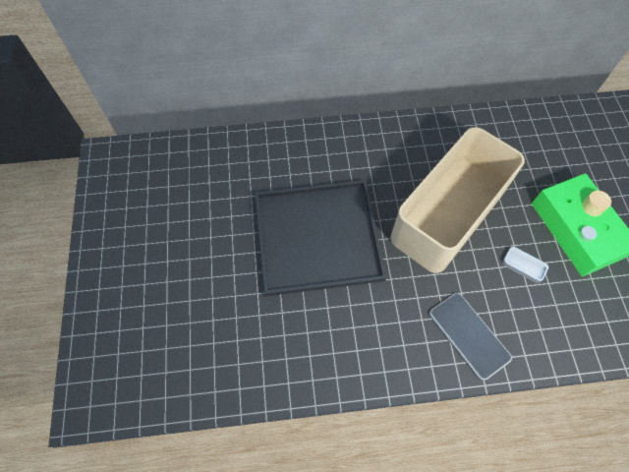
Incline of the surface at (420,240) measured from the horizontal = 90°
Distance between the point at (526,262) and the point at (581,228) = 114 mm
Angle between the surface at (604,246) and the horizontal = 0°
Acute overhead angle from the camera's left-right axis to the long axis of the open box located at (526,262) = 33°
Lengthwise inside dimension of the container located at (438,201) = 251 mm
